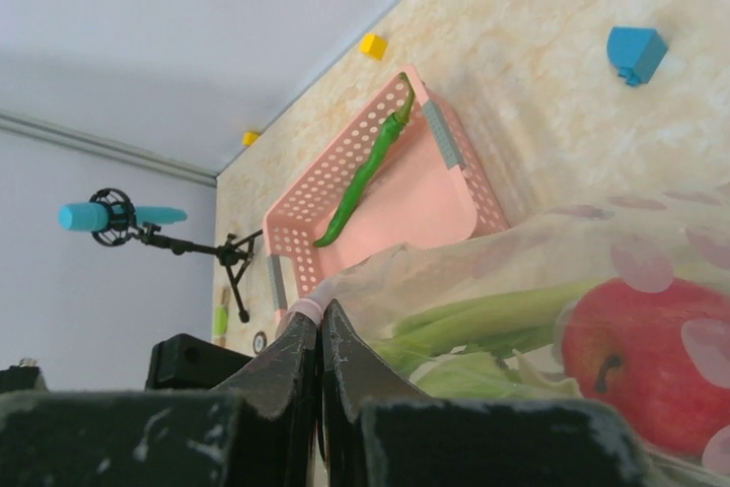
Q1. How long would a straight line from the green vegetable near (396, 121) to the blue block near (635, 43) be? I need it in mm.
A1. About 217 mm.

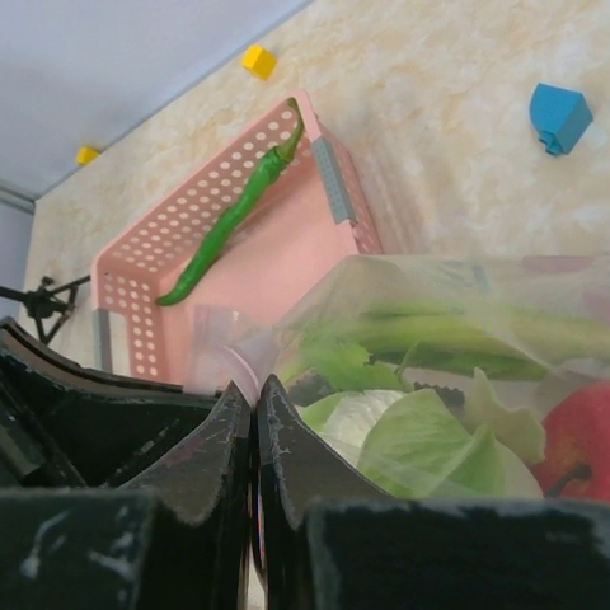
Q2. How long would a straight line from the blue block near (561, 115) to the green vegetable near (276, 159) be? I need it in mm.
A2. About 219 mm.

